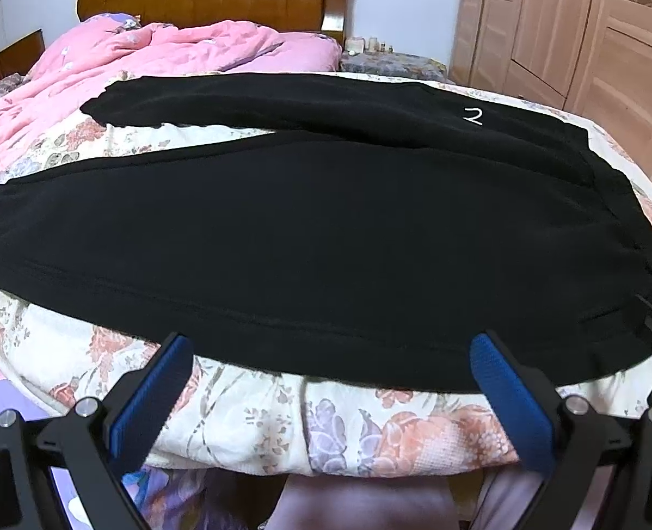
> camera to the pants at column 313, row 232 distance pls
251 mm.
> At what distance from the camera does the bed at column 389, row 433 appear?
167 mm.
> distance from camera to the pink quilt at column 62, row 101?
655 mm.
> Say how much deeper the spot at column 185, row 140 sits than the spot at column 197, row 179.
67 mm.
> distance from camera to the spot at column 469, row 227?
254 mm.
